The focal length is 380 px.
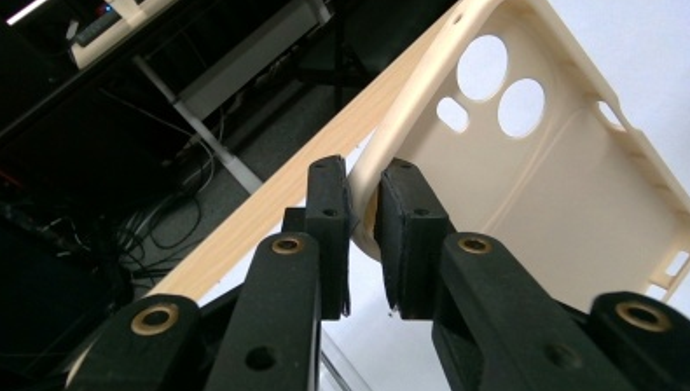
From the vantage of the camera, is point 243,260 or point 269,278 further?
point 243,260

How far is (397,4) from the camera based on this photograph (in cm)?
106.4

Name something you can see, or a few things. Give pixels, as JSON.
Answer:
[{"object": "cream phone case", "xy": [544, 191]}]

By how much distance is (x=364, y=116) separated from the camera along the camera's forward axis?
0.473m

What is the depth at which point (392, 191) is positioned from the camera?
9.1 centimetres

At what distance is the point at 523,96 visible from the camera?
0.350 metres

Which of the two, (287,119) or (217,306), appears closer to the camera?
(217,306)

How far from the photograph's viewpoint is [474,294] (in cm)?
6.1

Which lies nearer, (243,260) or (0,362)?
(243,260)

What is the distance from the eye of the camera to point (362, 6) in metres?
1.151

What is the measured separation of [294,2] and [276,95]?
0.471 m

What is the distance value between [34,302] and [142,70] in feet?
2.754

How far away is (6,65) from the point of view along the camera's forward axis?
1.143 m

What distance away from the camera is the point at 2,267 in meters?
1.112

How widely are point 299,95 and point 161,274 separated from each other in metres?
1.006

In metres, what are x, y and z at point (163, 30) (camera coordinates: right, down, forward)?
(-0.424, -0.385, 0.864)

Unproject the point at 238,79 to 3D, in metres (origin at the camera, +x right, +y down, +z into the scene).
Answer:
(-0.449, -0.489, 1.578)

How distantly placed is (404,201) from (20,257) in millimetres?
1483
